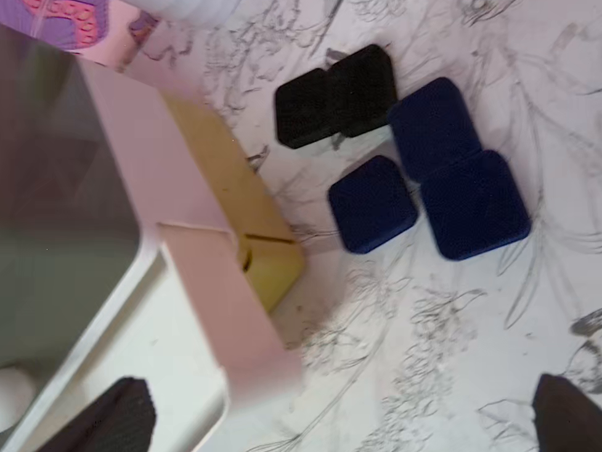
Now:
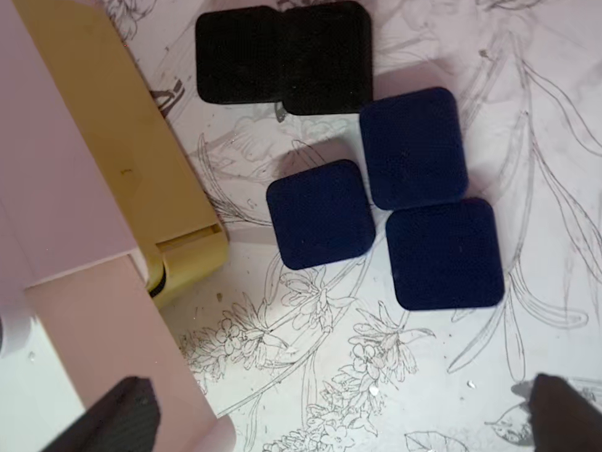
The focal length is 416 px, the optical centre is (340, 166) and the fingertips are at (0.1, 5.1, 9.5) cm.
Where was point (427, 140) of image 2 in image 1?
[439, 116]
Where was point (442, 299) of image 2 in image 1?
[478, 239]
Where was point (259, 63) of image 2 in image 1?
[315, 102]
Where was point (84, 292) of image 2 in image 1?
[195, 247]
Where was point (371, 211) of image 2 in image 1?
[411, 194]
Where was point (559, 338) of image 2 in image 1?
[601, 264]
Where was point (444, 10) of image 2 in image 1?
[441, 36]
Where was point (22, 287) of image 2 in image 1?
[156, 221]
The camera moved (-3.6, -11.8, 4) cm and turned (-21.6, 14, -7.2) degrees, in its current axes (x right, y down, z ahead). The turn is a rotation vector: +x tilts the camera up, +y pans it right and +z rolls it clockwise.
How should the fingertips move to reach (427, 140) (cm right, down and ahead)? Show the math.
Same point in image 1: (439, 116)
Lens distortion: small
Without the rotation = (439, 116) rotated by (21.6, -14, 7.2) degrees = (357, -47)
Disparity in y = -47 - 140 = -187 px
Pixels from centre = -47 - 166 = -213 px
Depth = (focal length * move down - pixels from centre * move ahead) / disparity = (416 * (-11.8) - (-213) * 4) / (-187) = (-4908.8 - (-852)) / (-187) = -4056.8 / (-187) = 21.7 cm
Right of the camera ≈ 4.6 cm
Down from the camera ≈ -1.2 cm
Offset = (right, down, depth) - fingertips = (4.6, -1.2, 21.7) - (0.1, 5.1, 9.5) = (4.5, -6.3, 12.2) cm
Between the fingers? no
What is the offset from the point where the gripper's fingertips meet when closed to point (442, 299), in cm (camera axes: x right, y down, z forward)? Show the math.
Same point in image 1: (478, 239)
Lens distortion: small
Without the rotation = (478, 239) rotated by (21.6, -14, 7.2) degrees = (371, 90)
Disparity in y = 90 - 299 = -209 px
Pixels from centre = 90 - 166 = -76 px
Depth = (focal length * move down - pixels from centre * move ahead) / disparity = (416 * (-11.8) - (-76) * 4) / (-209) = (-4908.8 - (-304)) / (-209) = -4604.8 / (-209) = 22.0 cm
Right of the camera ≈ 5.4 cm
Down from the camera ≈ 6.6 cm
Offset = (right, down, depth) - fingertips = (5.4, 6.6, 22.0) - (0.1, 5.1, 9.5) = (5.3, 1.5, 12.5) cm
Between the fingers? no
